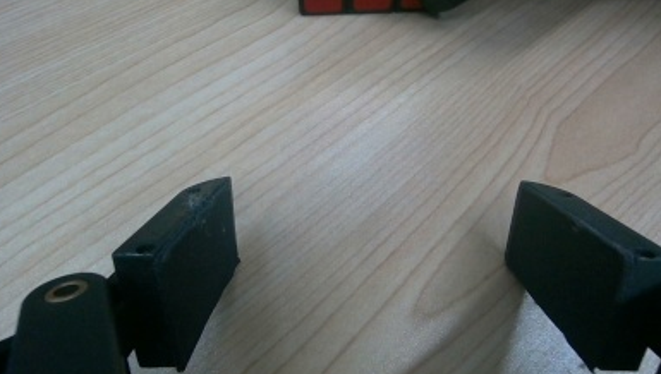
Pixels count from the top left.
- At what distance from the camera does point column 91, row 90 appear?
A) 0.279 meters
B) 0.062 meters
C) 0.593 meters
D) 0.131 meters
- D)
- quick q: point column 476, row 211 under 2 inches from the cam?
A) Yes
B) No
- B)
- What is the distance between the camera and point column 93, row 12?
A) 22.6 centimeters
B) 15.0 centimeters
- B)
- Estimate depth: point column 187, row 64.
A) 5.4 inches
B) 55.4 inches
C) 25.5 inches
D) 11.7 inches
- A)
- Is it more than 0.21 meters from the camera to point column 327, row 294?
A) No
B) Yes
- A)
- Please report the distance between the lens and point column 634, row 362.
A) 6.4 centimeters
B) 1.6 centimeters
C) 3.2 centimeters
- A)
